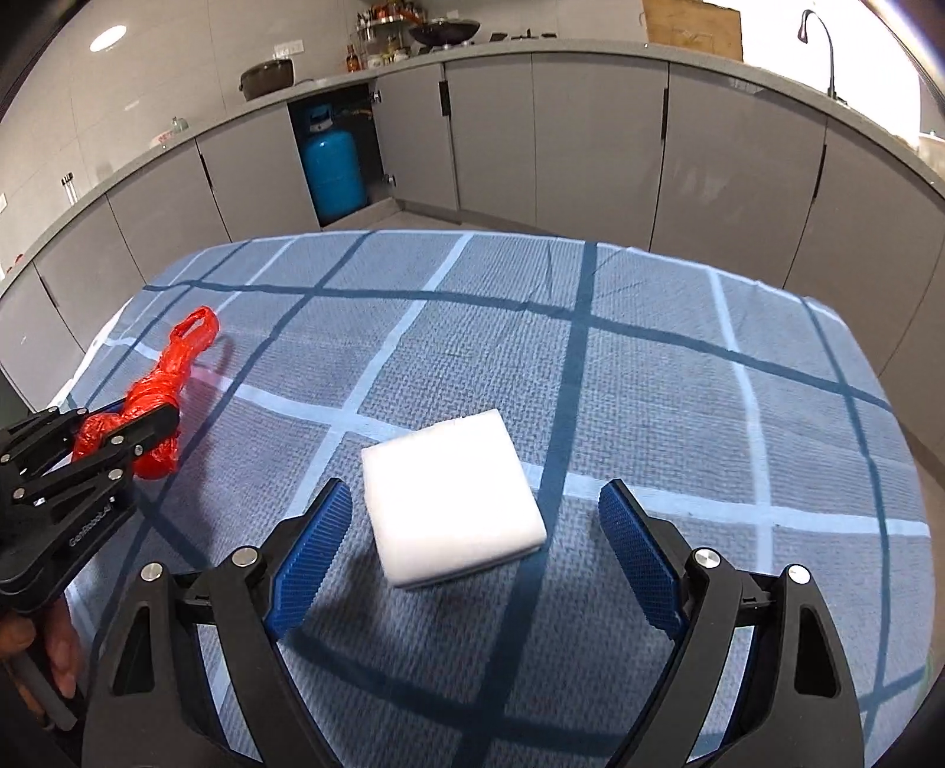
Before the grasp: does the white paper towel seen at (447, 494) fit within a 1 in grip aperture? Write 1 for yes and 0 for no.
0
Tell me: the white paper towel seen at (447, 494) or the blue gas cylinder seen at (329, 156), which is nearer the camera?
The white paper towel
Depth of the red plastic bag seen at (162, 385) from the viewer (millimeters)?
~156 mm
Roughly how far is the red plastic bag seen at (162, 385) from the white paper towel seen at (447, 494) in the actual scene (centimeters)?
~17.9 cm
